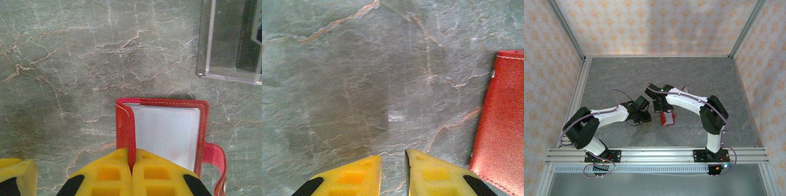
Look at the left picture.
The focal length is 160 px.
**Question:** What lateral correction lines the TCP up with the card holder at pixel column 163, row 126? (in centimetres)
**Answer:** Right: 2.8 cm

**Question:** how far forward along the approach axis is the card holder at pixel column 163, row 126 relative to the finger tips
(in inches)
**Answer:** About 1.9 in

